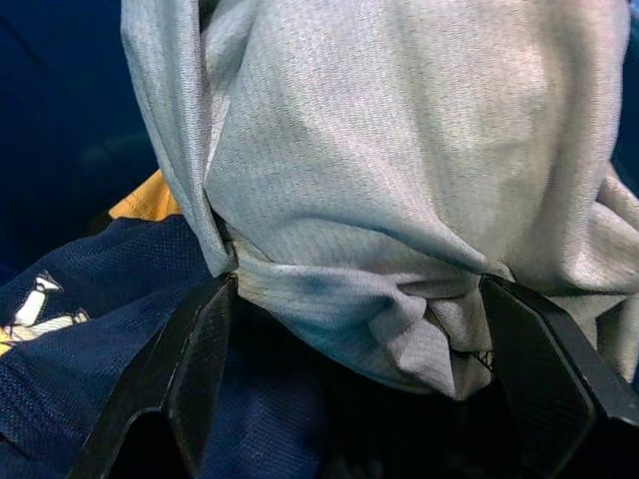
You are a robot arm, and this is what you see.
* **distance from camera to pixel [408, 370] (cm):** 10.5
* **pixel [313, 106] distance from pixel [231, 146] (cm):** 2.2
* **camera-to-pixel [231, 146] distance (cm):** 9.3
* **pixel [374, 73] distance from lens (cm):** 8.7
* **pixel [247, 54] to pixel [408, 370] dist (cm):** 8.5
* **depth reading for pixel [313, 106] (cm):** 8.4
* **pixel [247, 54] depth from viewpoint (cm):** 8.5
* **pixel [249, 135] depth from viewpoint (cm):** 8.9
